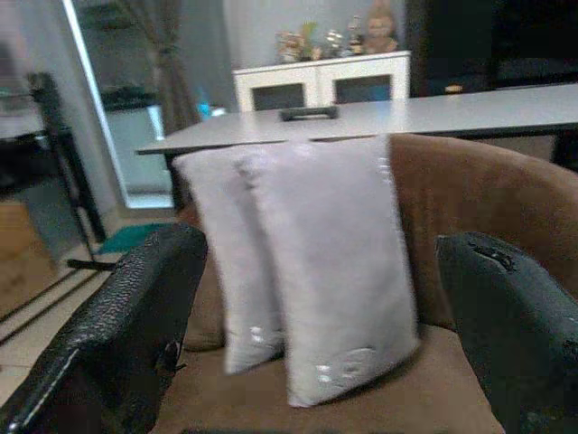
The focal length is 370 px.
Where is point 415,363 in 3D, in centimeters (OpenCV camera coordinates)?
(22.5, 26.2, 65.9)

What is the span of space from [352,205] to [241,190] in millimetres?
194

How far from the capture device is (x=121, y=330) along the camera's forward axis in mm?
60

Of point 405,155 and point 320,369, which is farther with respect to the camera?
point 405,155

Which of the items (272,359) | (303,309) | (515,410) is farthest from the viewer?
(272,359)

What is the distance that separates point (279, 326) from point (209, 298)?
15.5 cm

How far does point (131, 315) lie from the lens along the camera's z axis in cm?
6.2

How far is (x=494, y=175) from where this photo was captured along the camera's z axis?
69.4 centimetres

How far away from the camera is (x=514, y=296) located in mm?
68

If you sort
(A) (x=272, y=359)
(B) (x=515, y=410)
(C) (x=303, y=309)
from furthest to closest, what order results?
(A) (x=272, y=359)
(C) (x=303, y=309)
(B) (x=515, y=410)

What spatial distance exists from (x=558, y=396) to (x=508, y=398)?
0.01 meters

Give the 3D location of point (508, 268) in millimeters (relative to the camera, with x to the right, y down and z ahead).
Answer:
(44, 10, 74)

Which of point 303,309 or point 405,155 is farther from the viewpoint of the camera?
point 405,155

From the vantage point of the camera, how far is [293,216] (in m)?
0.56

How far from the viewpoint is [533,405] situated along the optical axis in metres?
0.07

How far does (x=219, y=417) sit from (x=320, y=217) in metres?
0.37

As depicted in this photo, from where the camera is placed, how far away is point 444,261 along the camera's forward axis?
0.316ft

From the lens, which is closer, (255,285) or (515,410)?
(515,410)

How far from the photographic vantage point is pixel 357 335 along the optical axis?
563mm

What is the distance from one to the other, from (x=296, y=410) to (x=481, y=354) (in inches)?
22.58

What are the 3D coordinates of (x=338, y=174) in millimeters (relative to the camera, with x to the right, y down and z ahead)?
(74, -66, 575)

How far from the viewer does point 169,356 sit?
0.246 ft

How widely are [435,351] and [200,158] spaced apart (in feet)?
1.82
